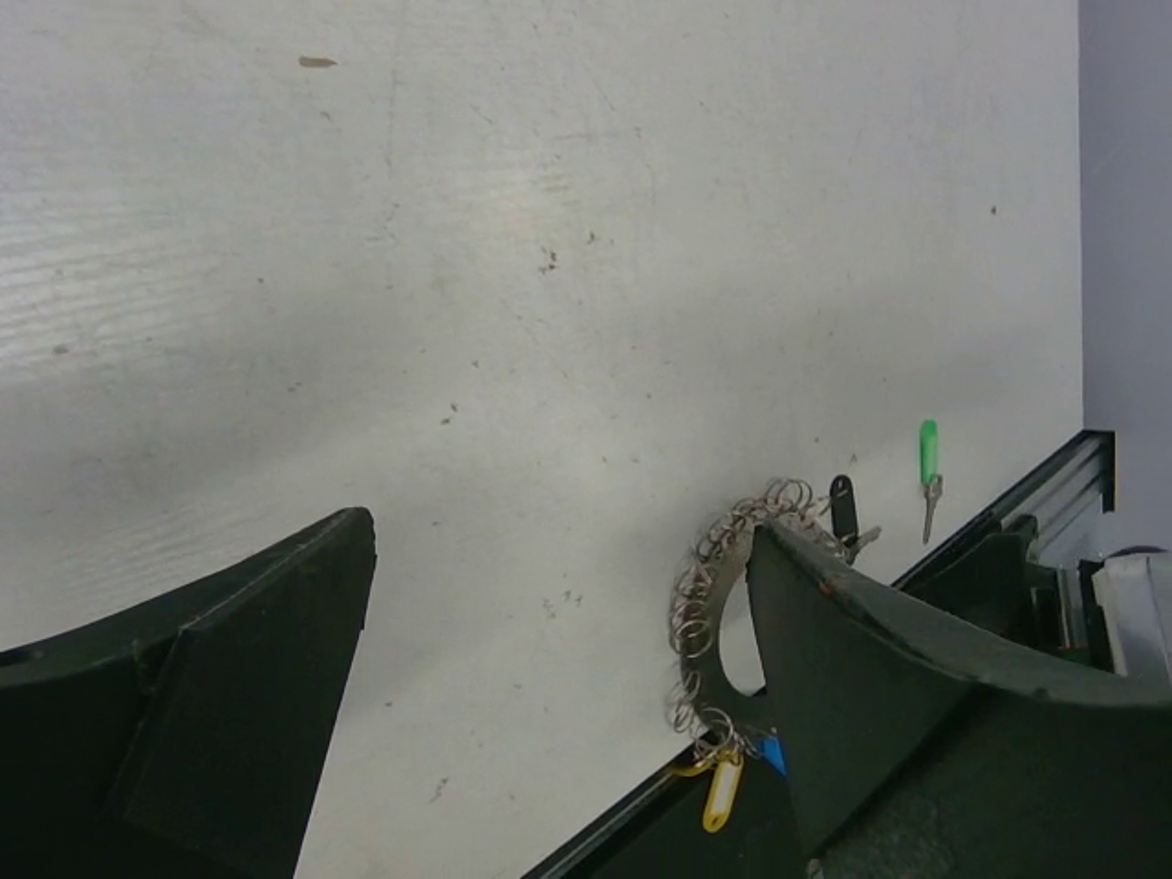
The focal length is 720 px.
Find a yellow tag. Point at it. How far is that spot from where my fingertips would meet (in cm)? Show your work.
Where the fingertips would meet: at (558, 530), depth ~ 14.9 cm
Yellow tag: at (722, 792), depth ~ 40.5 cm
Ahead = object depth - fingertip depth = 40.5 - 14.9 = 25.6 cm
Right of the fingertips ~ 8.4 cm
Down from the fingertips ~ 17.8 cm
Straight-line distance = sqrt(ahead**2 + right**2 + down**2) = sqrt(25.6**2 + 8.4**2 + 17.8**2) = 32.3 cm
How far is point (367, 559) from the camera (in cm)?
14.4
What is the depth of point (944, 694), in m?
0.067
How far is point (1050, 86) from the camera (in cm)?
60.7
